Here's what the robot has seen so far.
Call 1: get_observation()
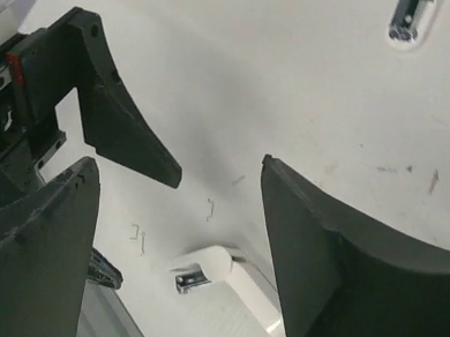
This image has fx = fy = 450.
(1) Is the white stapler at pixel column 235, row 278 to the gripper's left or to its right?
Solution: right
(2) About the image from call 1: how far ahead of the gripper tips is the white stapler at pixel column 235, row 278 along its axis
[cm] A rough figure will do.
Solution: roughly 3 cm
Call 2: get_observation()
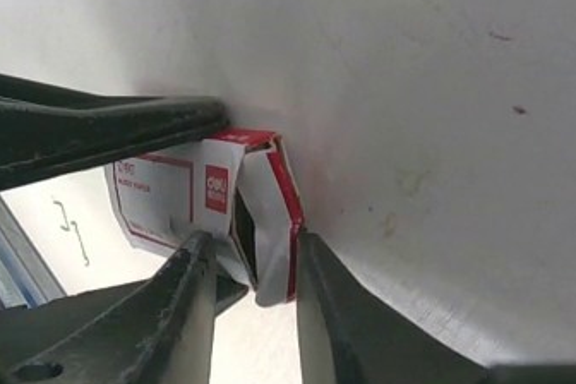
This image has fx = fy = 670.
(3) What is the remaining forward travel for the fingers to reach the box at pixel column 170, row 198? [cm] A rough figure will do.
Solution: roughly 2 cm
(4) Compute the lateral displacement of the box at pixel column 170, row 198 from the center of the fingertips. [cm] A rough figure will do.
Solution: left 2 cm
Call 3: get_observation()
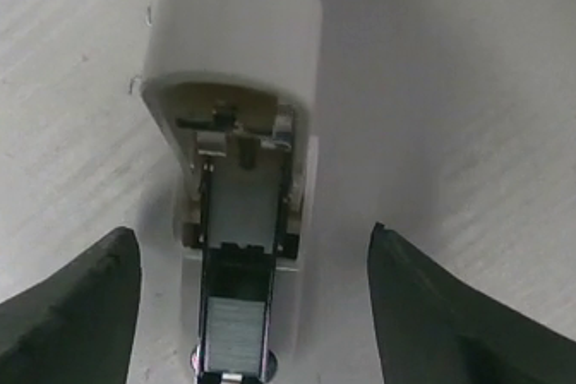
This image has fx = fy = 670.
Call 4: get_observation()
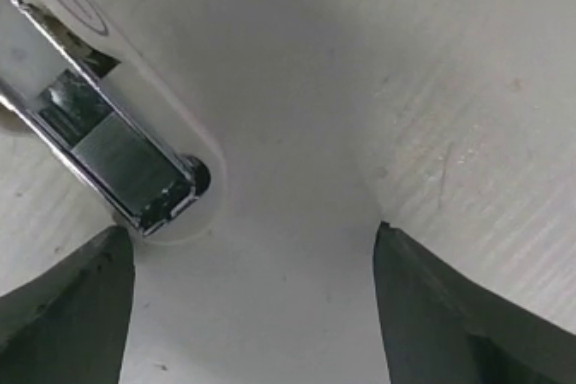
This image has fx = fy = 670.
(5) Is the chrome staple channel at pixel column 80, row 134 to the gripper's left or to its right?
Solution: left
